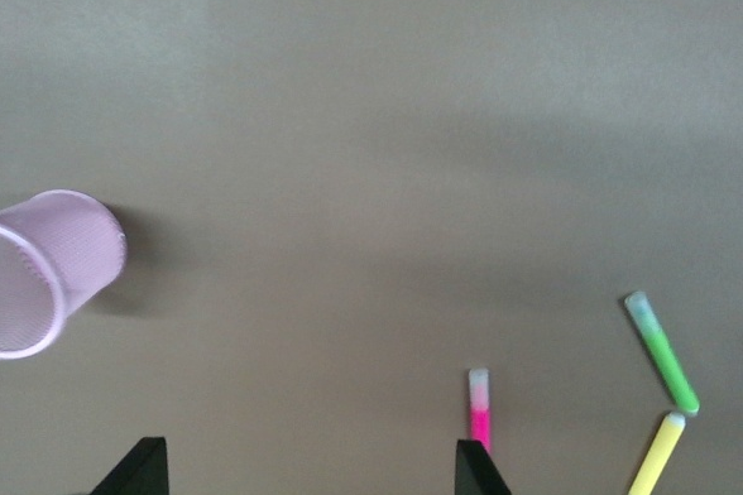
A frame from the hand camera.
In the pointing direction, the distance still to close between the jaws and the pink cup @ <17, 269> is 20.6 cm.
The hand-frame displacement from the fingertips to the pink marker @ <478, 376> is 12.5 cm right, 3.8 cm down and 24.8 cm forward.
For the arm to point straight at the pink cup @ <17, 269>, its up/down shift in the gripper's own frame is 5.6 cm up.
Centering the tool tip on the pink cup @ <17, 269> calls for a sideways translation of 23.5 cm left.
